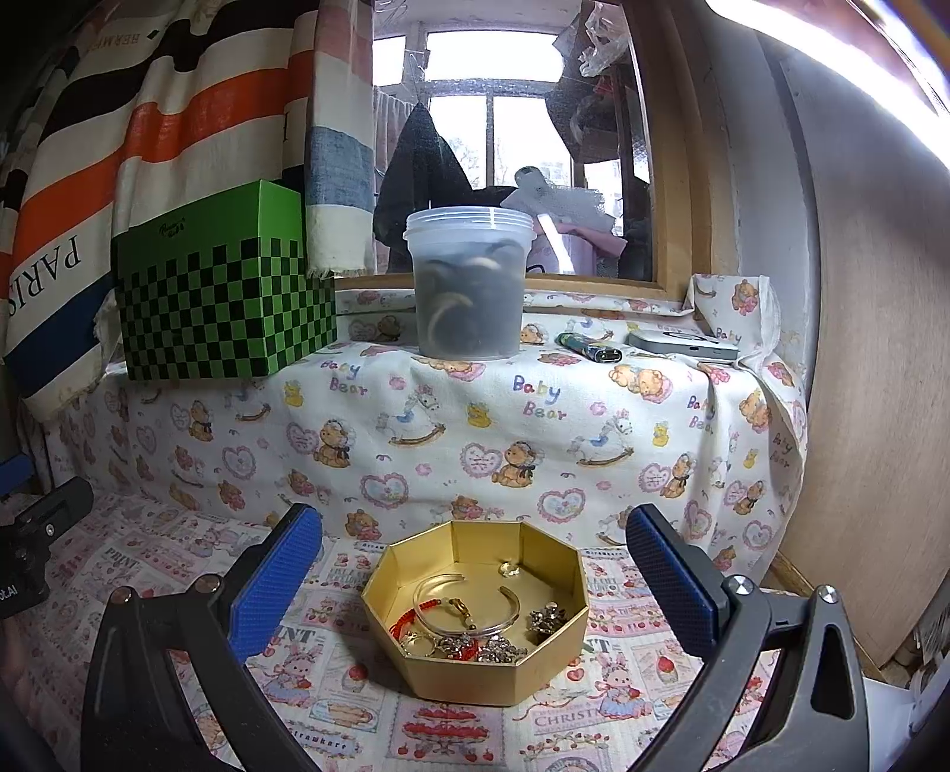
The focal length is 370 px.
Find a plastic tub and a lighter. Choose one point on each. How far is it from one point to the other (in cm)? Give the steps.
Plastic tub: pixel (469, 253), depth ≈ 22.4 cm
Lighter: pixel (598, 352), depth ≈ 24.5 cm
Offset across the image ≈ 10.9 cm
Depth offset = 24.5 − 22.4 = 2.1 cm
Distance = √(offset across the image² + depth offset²) = √(10.9² + 2.1²) = 11.1 cm
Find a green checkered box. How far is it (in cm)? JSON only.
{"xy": [215, 296], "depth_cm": 19.3}
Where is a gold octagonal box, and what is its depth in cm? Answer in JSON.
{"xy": [473, 550], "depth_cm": 24.4}
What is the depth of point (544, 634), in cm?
17.5
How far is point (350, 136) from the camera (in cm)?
22.2
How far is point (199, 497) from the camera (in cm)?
26.9
